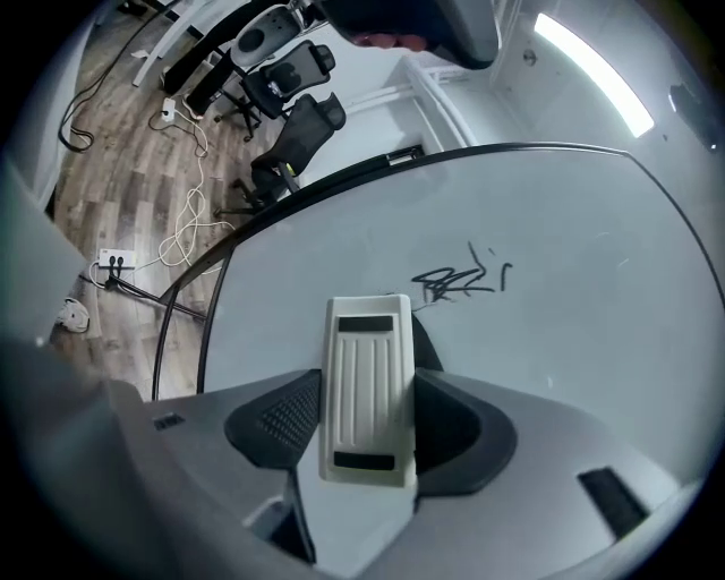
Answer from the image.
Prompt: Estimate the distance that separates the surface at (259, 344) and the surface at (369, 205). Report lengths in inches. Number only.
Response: 7.8

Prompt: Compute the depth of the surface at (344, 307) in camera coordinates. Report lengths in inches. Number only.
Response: 4.0

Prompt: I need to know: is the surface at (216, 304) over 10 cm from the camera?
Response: yep

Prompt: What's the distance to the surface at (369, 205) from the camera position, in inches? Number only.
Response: 7.4

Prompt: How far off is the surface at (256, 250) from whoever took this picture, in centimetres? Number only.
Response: 24.1

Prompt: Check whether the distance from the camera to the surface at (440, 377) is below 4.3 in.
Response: yep

